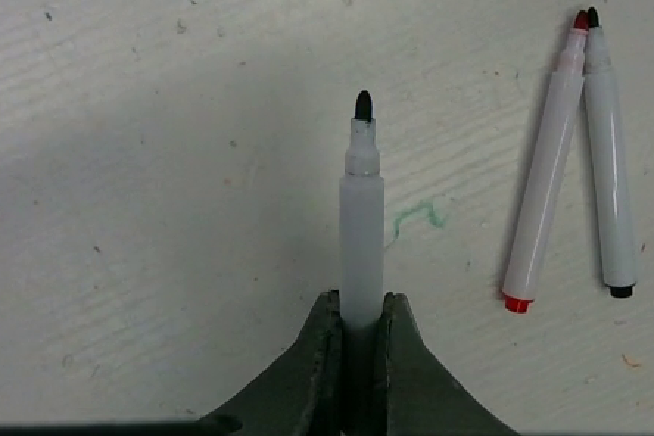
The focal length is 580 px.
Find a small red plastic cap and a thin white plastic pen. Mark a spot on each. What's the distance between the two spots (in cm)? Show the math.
Small red plastic cap: pixel (514, 304), depth: about 17.1 cm
Thin white plastic pen: pixel (564, 90), depth: about 16.2 cm
Gap across the image: about 6.3 cm
Depth gap = 17.1 - 16.2 = 0.9 cm
Distance = sqrt(gap across the image^2 + depth gap^2) = sqrt(6.3^2 + 0.9^2) = 6.4 cm
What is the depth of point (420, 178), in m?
0.16
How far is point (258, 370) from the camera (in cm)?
16.6
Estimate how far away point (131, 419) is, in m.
0.16
